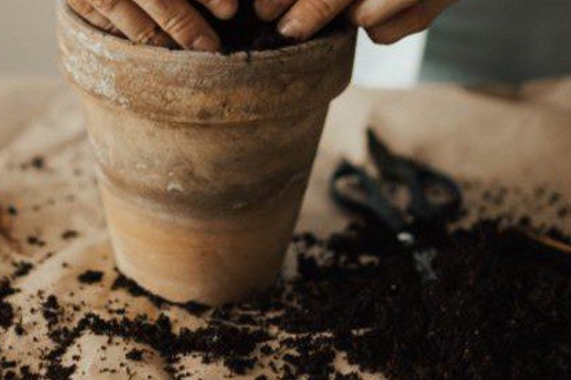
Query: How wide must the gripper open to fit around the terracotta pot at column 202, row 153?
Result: 13.1 cm
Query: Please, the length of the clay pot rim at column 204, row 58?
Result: 14.5 cm
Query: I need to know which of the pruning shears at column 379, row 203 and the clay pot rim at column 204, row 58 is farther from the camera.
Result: the pruning shears
